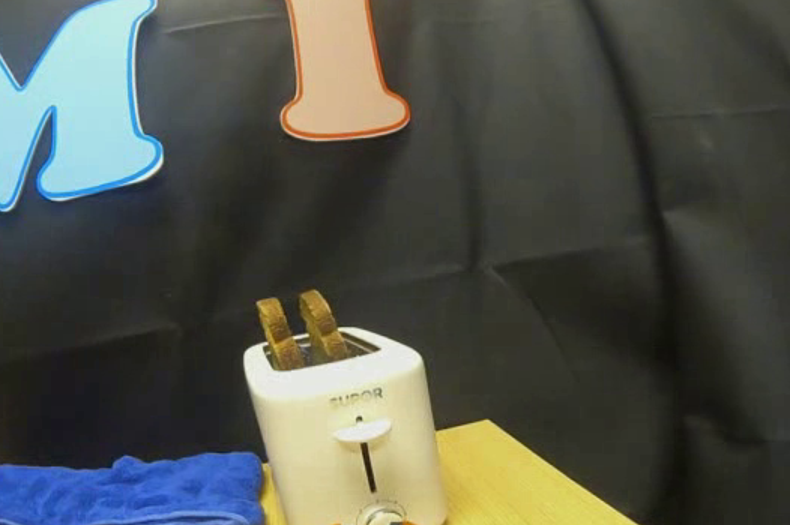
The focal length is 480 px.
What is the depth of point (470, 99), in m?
0.55
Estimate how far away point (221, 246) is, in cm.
49.0
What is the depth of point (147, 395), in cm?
48.4
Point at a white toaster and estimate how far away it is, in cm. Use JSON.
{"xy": [346, 425], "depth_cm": 30.0}
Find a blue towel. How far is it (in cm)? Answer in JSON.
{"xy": [132, 510], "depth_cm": 36.0}
